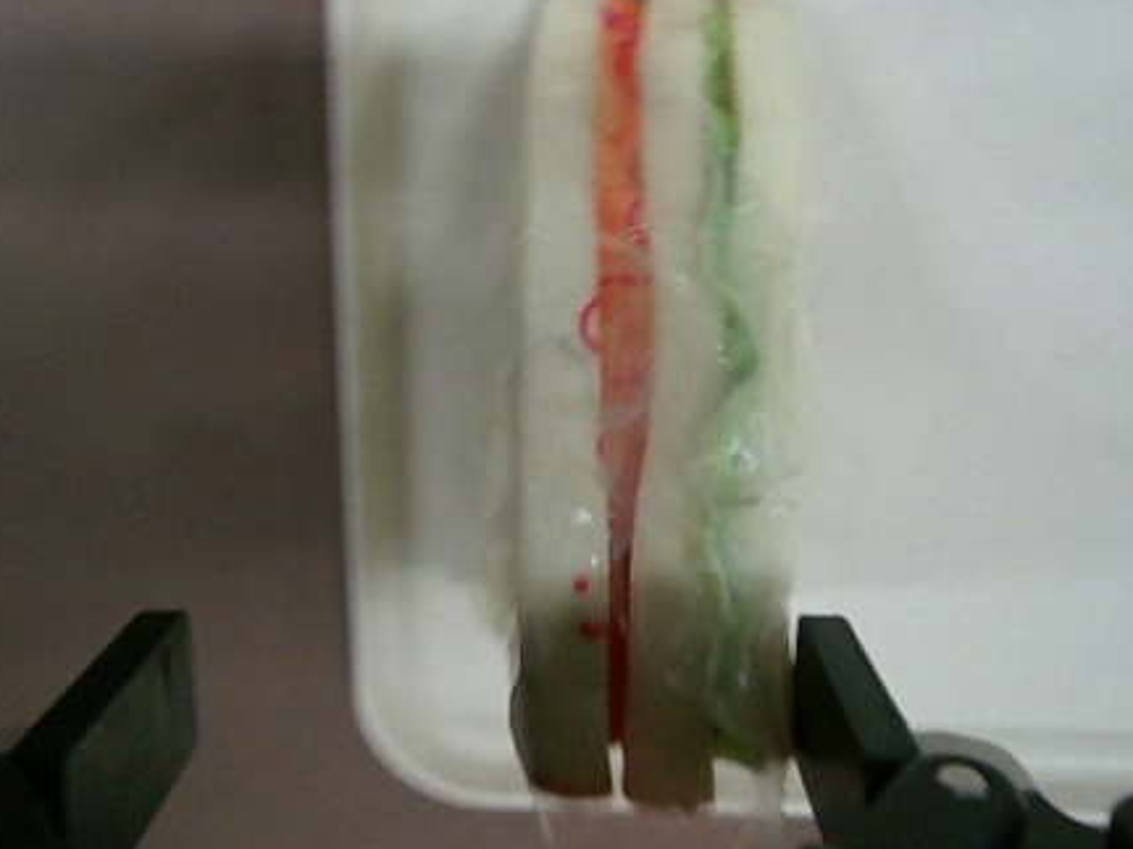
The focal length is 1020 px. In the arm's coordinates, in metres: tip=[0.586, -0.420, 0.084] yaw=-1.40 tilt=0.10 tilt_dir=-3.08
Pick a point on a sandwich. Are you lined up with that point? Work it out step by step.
Sandwich: at (661, 101)
Spot straight below the gripper: (502, 626)
Offset right in the picture ≈ 0.023 m
Offset up in the picture ≈ 0.083 m
Picture right, in the arm's axes = (cos(yaw), sin(yaw)) = (cos(-1.40), sin(-1.40)) = (0.170, -0.985)
Picture up, in the arm's axes = (-sin(yaw), cos(yaw)) = (0.985, 0.170)
Move = offset right × picture right + offset up × picture up = 0.023 × (0.170, -0.985) + 0.083 × (0.985, 0.170) = (0.086, -0.009) m
Goal = tip + move = (0.586, -0.420) + (0.086, -0.009) = (0.672, -0.429) m
Distance to move = √(0.086² + (-0.009)²) = 0.086 m
Lined up (within 0.02 m)? 0.086 ≥ 0.02, so no
